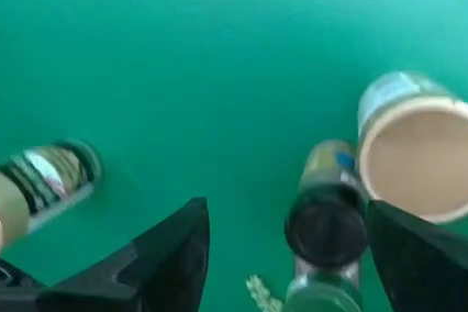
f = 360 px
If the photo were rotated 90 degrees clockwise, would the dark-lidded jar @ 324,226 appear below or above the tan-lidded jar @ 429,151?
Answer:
Above.
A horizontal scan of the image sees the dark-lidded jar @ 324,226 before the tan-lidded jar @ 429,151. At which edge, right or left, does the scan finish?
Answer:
Right.
